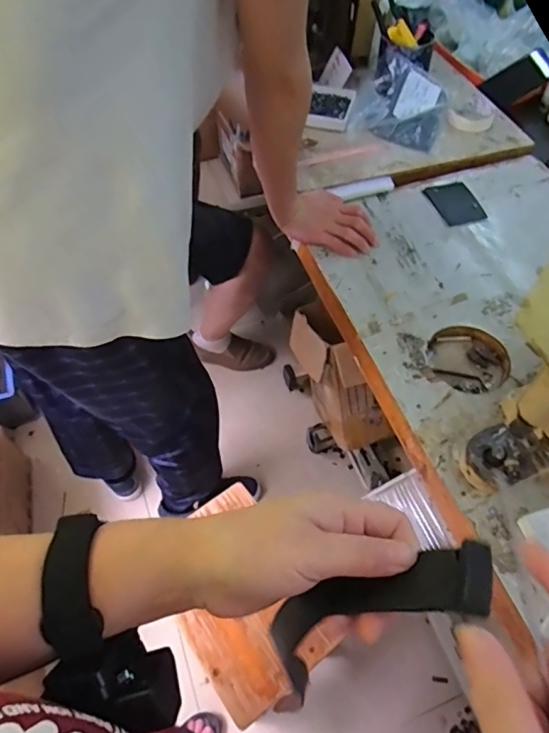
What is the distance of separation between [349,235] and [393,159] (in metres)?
0.232

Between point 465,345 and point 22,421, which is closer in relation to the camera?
point 465,345

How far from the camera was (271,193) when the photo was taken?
74.9 centimetres

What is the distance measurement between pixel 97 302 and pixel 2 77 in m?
0.230

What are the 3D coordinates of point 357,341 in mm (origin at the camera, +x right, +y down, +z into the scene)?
(122, -36, 722)

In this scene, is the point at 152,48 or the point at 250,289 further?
the point at 250,289

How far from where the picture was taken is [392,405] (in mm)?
667

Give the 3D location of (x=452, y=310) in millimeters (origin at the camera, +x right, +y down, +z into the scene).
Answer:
(270, -85, 745)

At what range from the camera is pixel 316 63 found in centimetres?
117.1

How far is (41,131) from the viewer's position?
0.436 m

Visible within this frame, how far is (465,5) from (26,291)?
1244 millimetres

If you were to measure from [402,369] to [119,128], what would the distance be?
0.442 m

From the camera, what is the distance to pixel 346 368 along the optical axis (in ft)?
3.699

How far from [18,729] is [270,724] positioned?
1.095 metres

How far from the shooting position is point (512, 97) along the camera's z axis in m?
1.108

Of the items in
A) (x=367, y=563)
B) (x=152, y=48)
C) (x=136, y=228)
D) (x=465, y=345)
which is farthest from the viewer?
(x=465, y=345)

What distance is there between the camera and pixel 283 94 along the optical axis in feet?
1.924

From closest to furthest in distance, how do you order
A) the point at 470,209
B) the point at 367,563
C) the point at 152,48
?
the point at 367,563, the point at 152,48, the point at 470,209

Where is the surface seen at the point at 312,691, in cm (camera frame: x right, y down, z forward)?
(8.7, 73.4, 108.9)

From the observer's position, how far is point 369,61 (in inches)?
44.69

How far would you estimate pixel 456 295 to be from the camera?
0.758 m

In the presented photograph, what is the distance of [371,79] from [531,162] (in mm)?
391

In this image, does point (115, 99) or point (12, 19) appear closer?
point (12, 19)
